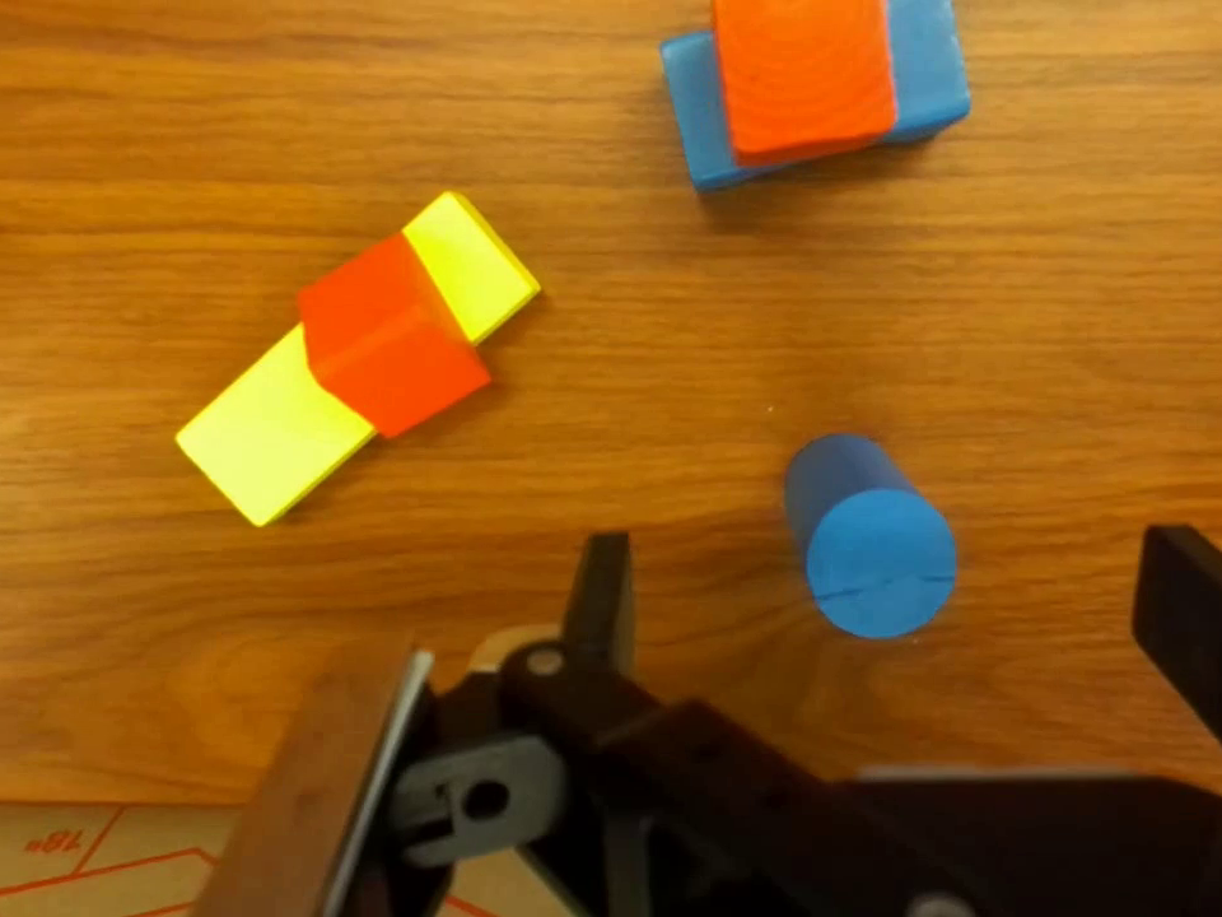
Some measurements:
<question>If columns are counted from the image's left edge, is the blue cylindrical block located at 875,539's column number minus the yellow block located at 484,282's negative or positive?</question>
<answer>positive</answer>
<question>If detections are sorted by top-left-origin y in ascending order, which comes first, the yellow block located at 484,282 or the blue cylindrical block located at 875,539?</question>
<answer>the yellow block</answer>
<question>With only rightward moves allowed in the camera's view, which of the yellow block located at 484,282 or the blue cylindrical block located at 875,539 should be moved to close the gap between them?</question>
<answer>the yellow block</answer>
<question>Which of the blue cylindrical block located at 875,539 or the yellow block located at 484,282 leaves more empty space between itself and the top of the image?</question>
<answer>the blue cylindrical block</answer>
